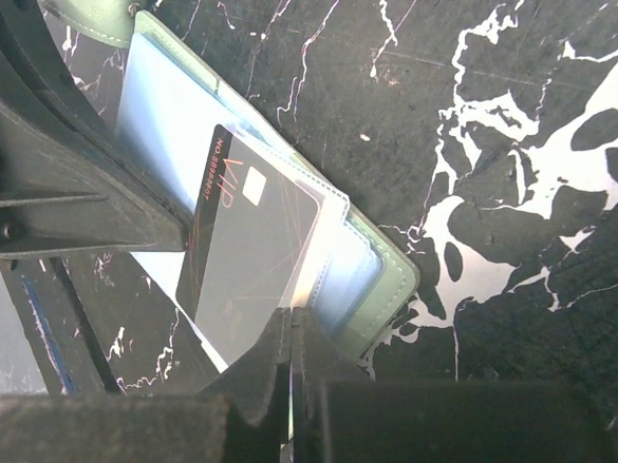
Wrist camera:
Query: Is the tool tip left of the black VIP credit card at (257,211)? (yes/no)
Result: no
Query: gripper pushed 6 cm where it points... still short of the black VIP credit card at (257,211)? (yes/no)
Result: no
